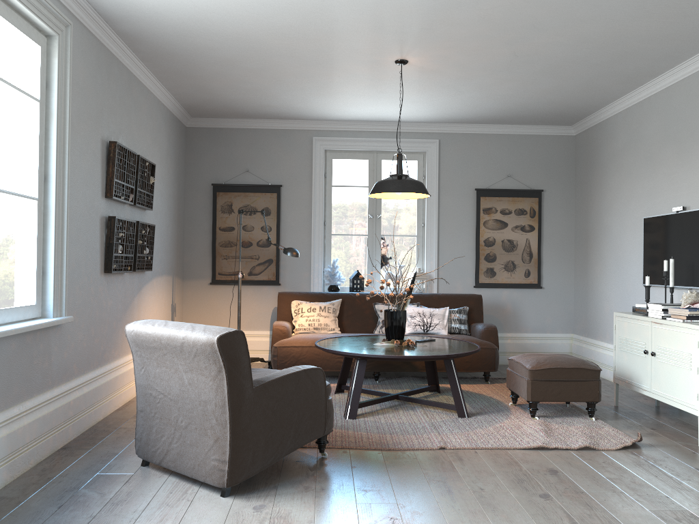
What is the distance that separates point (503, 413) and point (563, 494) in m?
1.57

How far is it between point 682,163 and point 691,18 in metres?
1.34

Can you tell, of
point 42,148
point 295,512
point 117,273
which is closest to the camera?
point 295,512

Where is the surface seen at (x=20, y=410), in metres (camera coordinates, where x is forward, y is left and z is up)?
(3.16, 1.72, -0.80)

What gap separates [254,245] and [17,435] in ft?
12.9

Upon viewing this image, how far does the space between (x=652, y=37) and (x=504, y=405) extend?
292cm

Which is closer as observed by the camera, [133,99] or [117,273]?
[117,273]

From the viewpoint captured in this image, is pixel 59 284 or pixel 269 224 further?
pixel 269 224

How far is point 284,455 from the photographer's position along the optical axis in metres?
3.13

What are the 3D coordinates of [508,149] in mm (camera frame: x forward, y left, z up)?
(6981, -1838, 1258)

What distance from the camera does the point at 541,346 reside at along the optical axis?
6925mm

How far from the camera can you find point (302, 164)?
6.89 meters

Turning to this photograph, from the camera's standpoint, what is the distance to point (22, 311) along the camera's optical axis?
10.8 feet

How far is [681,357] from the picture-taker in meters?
3.98

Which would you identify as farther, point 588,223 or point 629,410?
point 588,223

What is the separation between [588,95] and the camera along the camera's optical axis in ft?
18.7

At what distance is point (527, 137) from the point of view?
275 inches

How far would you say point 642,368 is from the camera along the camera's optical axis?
4477 millimetres

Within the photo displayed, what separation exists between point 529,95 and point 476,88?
572 millimetres

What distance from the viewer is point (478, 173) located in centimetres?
696

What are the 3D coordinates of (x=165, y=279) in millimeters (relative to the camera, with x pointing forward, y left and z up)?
(6051, 1839, -213)

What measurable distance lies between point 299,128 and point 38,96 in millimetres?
3681

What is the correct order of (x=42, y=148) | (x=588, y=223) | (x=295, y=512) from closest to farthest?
(x=295, y=512) < (x=42, y=148) < (x=588, y=223)
